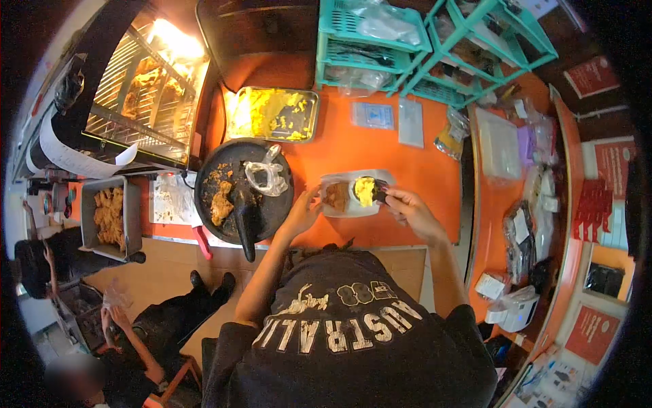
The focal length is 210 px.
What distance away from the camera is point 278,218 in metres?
0.65

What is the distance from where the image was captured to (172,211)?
0.66 meters

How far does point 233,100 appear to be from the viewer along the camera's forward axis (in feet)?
2.12

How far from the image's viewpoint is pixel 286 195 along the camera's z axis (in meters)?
0.65

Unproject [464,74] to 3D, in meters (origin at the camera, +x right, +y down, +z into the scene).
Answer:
(0.533, -0.508, 0.531)

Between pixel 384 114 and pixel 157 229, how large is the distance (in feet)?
3.35

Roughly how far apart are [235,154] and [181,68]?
0.38 metres

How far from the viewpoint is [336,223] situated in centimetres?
72.0

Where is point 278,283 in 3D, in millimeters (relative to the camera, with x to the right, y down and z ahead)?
(-105, 171, 447)

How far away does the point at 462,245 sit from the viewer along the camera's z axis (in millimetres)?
1561

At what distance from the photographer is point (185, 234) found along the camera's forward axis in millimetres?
665

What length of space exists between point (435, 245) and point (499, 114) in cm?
76.2

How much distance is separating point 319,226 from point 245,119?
44.5 centimetres

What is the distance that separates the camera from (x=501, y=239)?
2.219 feet

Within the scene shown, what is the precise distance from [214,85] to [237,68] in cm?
10.7

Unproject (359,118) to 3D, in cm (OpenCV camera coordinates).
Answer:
(12.8, -32.5, 70.0)

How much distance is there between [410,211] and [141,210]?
98.2 cm

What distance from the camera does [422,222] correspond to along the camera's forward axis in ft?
1.25
